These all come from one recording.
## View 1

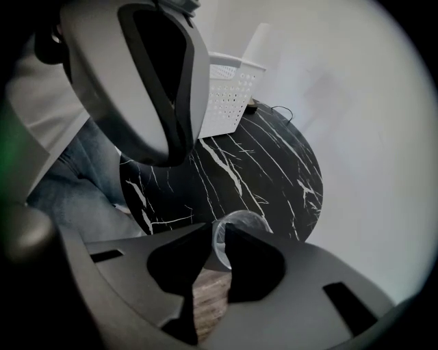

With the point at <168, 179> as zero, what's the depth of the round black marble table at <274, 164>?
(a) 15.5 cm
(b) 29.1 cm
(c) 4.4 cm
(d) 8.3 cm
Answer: d
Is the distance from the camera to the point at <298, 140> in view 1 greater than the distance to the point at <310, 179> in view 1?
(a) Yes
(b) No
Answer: a
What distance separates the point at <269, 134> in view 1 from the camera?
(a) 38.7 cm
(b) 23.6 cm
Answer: a
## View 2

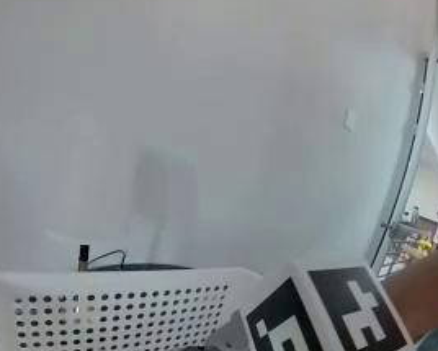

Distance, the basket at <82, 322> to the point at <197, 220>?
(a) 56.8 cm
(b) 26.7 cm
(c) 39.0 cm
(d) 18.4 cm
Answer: a
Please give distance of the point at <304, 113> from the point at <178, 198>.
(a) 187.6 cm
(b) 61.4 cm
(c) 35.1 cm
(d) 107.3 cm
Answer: b
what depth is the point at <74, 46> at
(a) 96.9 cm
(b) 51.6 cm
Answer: b
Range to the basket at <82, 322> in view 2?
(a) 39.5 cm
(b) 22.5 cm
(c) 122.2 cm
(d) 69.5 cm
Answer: b
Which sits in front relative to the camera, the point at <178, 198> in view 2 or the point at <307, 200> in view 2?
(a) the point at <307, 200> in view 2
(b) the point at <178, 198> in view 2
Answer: b
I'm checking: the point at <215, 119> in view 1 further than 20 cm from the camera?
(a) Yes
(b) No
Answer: a
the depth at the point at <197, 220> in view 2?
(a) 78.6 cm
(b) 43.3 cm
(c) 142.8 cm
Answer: a
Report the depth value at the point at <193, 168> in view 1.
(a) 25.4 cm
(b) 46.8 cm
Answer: a
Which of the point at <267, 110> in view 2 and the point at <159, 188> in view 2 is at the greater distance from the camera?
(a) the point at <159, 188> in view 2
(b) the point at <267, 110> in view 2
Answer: b
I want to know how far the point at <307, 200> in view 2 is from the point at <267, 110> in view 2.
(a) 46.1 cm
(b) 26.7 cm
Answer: a
